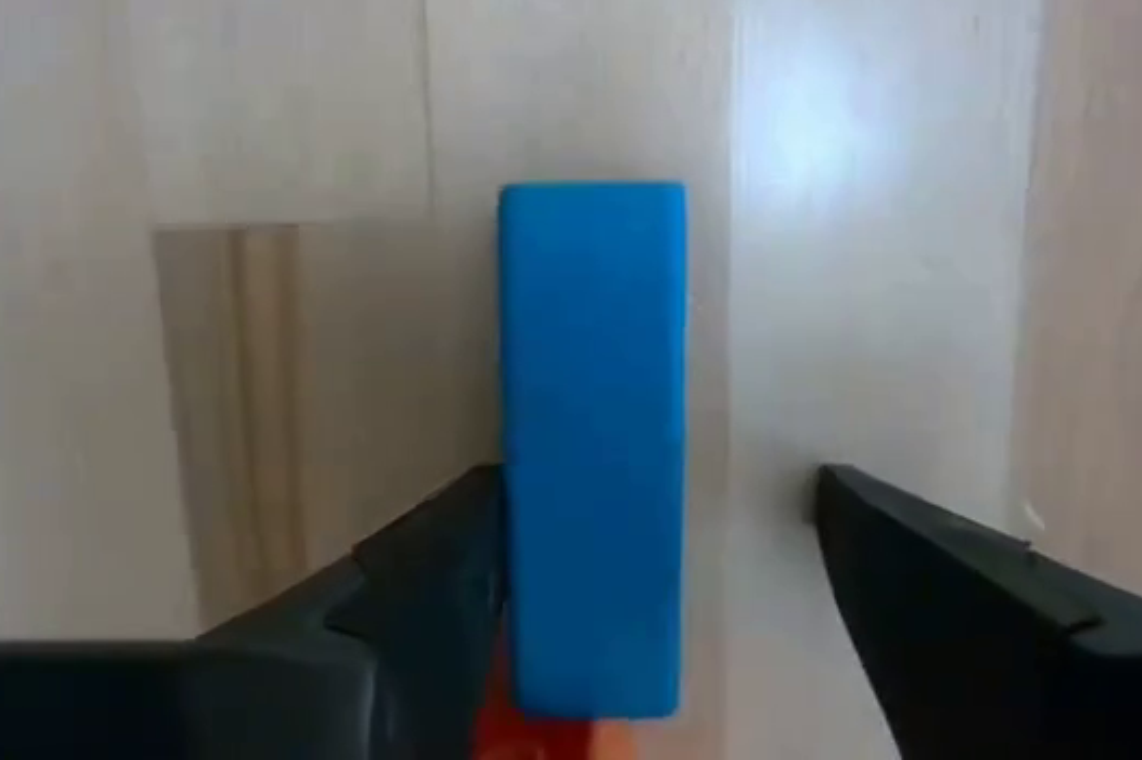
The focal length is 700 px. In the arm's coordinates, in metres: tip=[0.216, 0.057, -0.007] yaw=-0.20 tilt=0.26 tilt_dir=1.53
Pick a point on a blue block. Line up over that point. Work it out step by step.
Blue block: at (590, 237)
Spot straight below the gripper: (670, 494)
Error right in the picture: about -0.011 m
Error up in the picture: about 0.038 m
Picture right, in the arm's axes = (cos(yaw), sin(yaw)) = (cos(-0.20), sin(-0.20)) = (0.980, -0.199)
Picture up, in the arm's axes = (-sin(yaw), cos(yaw)) = (0.199, 0.980)
Move = error right * picture right + error up * picture up = -0.011 * (0.980, -0.199) + 0.038 * (0.199, 0.980) = (-0.003, 0.039) m
Target = tip + move = (0.216, 0.057) + (-0.003, 0.039) = (0.213, 0.096) m
Distance to move = sqrt((-0.003)^2 + 0.039^2) = 0.039 m
Lined up to begin with (within 0.02 m)? 0.039 >= 0.02, so no
